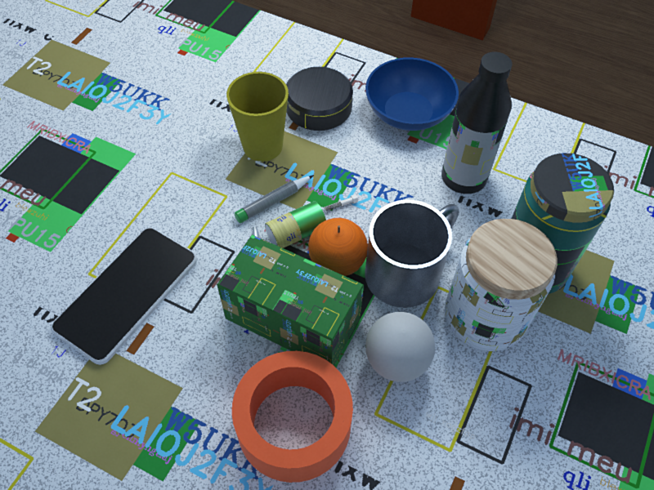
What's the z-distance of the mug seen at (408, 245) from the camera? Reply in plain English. The scene depth at the mug seen at (408, 245) is 0.753 m.
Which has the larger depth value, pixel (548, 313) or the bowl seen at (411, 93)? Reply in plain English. Looking at pixel (548, 313) and the bowl seen at (411, 93), the one further back is the bowl seen at (411, 93).
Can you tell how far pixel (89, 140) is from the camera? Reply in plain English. In camera coordinates, pixel (89, 140) has a depth of 0.837 m.
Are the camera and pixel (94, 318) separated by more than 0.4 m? yes
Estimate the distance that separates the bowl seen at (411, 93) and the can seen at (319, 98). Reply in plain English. distance from the bowl seen at (411, 93) to the can seen at (319, 98) is roughly 0.130 m
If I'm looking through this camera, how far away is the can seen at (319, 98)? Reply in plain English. The can seen at (319, 98) has a depth from the camera of 0.832 m.
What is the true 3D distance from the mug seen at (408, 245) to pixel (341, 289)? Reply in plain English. The direct distance between the mug seen at (408, 245) and pixel (341, 289) works out to 0.141 m.
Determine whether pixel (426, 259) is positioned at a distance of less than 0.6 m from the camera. no
